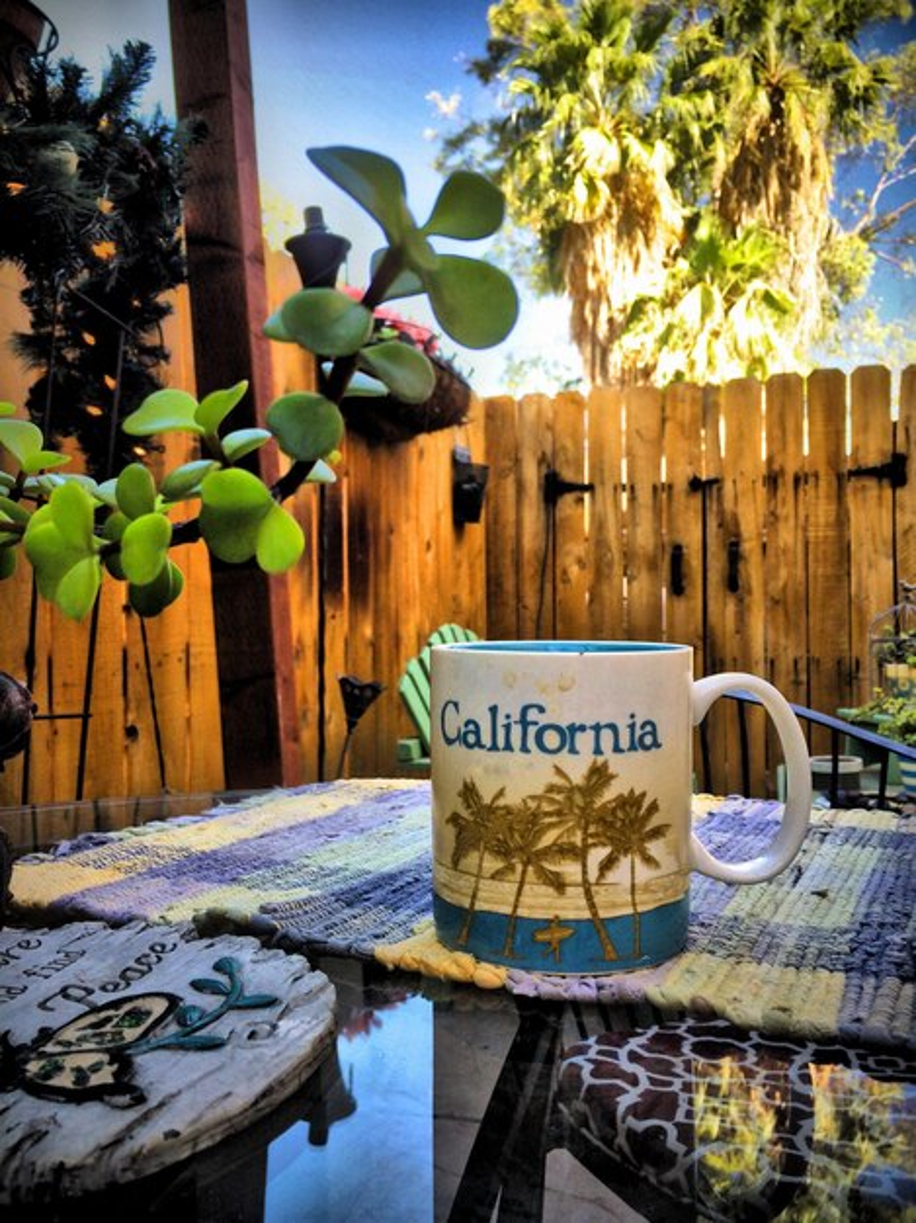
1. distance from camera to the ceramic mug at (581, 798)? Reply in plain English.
That's 35.5 centimeters.
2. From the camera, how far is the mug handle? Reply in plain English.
Maybe 38.9 centimeters.
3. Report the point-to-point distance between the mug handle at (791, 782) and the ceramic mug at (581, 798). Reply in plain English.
Best guess: 8.2 centimeters.
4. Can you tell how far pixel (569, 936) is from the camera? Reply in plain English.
Pixel (569, 936) sits about 35.4 centimeters away.
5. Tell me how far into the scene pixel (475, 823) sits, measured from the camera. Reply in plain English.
Its depth is about 36.4 centimeters.
